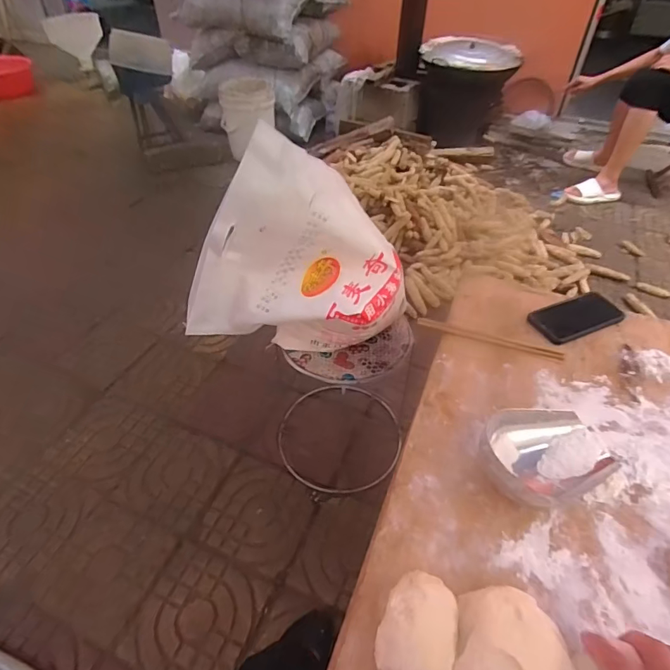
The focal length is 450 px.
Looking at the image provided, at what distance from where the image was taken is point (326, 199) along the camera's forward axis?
29.13 inches

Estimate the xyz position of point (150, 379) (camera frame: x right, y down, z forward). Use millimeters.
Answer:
(-580, 140, 1399)

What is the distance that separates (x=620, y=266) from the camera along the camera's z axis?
6.186 feet

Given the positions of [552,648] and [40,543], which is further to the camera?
[40,543]

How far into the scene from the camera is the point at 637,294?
1.771 meters

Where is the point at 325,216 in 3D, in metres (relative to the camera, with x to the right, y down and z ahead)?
(-0.015, -0.199, 0.751)

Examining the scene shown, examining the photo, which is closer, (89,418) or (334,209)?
(334,209)

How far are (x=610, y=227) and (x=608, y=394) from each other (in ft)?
5.690

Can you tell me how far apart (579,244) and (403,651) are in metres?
2.008

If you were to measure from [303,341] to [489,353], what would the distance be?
0.383m

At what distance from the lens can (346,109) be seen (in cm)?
245.2

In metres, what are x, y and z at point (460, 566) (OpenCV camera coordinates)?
(0.137, 0.254, 0.490)

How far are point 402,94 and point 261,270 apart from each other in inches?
75.17

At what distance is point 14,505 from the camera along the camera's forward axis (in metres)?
1.137

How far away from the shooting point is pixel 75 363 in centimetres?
139.4

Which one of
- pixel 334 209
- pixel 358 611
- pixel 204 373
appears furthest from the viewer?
pixel 204 373

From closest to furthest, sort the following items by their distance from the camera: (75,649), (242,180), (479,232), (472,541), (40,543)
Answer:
1. (472,541)
2. (242,180)
3. (75,649)
4. (40,543)
5. (479,232)

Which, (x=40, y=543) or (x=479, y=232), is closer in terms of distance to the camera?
(x=40, y=543)

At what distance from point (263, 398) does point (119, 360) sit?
1.625 ft

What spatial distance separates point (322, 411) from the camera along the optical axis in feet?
4.378

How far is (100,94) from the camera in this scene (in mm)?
2251

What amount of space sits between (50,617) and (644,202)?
284.9cm

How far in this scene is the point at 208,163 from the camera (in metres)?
2.319
